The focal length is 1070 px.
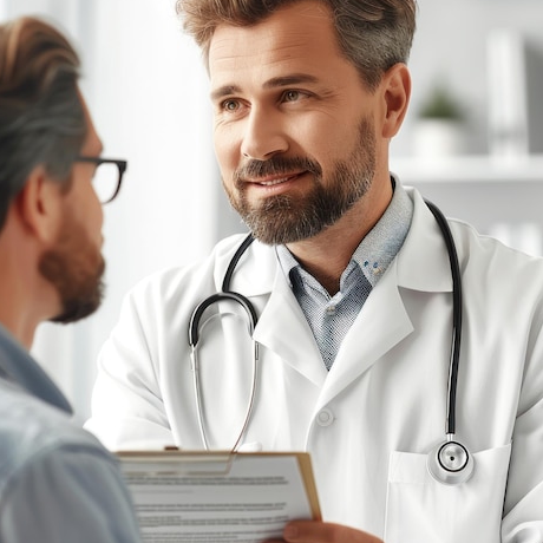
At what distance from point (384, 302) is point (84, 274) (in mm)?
757

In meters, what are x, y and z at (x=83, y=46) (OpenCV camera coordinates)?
(-0.49, -0.58, 2.78)

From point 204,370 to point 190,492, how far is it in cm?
63

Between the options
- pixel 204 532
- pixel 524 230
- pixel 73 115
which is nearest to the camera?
pixel 73 115

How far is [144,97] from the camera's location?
2.91 m

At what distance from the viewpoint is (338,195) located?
167 cm

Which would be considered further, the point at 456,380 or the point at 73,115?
the point at 456,380

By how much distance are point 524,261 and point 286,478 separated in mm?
812

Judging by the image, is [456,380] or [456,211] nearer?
[456,380]

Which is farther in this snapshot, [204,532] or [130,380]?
[130,380]

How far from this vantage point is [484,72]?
3.01 m

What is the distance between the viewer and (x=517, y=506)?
148 centimetres

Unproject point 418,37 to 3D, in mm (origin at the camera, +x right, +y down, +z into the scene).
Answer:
(411, -655, 3019)

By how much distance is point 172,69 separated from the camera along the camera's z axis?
2.96m

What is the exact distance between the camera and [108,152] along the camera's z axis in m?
2.83

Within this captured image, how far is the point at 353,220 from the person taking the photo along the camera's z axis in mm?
1713

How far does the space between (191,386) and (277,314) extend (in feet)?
0.56

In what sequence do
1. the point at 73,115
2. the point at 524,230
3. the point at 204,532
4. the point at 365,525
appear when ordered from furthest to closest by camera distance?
the point at 524,230, the point at 365,525, the point at 204,532, the point at 73,115

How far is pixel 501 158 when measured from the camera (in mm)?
2906

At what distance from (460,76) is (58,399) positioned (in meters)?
2.34

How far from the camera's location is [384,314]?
1.59m

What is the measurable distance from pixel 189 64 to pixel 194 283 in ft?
4.53

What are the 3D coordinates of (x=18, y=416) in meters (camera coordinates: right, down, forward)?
(-0.17, 0.10, 0.71)
